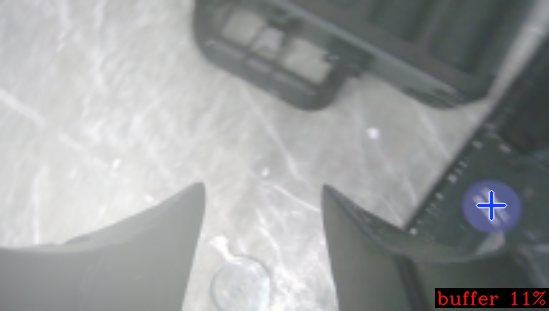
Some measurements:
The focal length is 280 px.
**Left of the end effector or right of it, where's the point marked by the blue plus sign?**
right

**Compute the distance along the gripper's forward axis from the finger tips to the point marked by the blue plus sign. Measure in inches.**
1.9 in

